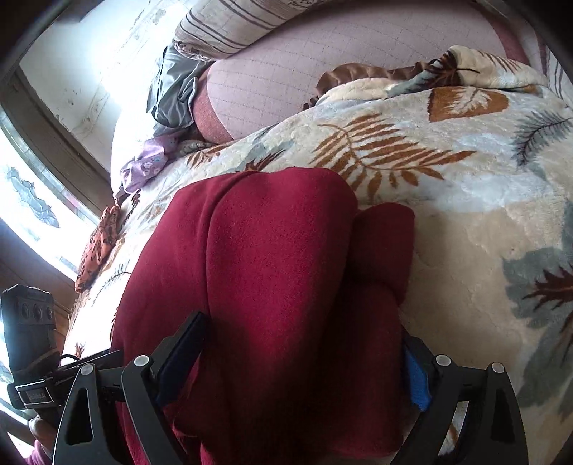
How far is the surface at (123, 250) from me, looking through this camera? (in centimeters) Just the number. 38.1
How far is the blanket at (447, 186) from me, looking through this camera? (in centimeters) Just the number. 12.2
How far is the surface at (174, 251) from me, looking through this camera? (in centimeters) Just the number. 14.7
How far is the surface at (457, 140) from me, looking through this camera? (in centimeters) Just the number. 13.9
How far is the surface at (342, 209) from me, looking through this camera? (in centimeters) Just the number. 10.2
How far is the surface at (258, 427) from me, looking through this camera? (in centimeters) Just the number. 7.1
